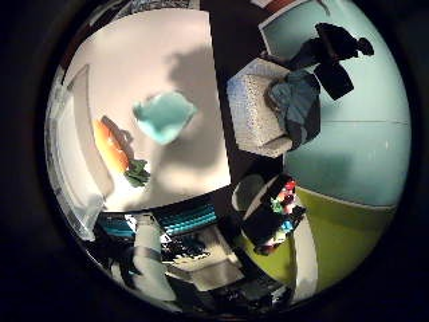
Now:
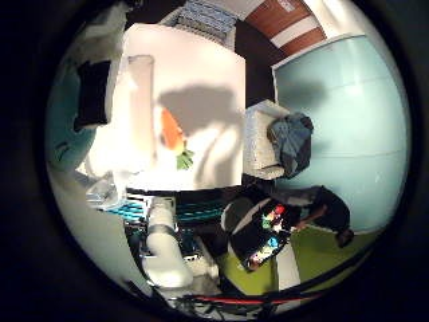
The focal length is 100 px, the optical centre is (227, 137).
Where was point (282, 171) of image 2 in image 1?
[289, 143]
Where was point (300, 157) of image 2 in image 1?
[310, 123]
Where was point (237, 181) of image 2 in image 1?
[224, 180]
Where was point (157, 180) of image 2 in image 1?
[123, 201]
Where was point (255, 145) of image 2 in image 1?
[252, 117]
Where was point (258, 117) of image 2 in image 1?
[250, 82]
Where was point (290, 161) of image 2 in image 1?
[298, 130]
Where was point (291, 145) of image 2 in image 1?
[297, 110]
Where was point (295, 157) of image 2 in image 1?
[303, 124]
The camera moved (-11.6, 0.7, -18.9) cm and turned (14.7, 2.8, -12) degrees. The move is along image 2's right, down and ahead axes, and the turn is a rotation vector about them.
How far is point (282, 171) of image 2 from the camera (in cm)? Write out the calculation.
Same point in image 1: (289, 143)
Lens distortion: too large to triangulate
Depth by eye ≈ 100.3 cm
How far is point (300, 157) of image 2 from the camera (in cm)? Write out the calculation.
Same point in image 1: (310, 123)
Lens distortion: too large to triangulate
Depth by eye ≈ 106.8 cm
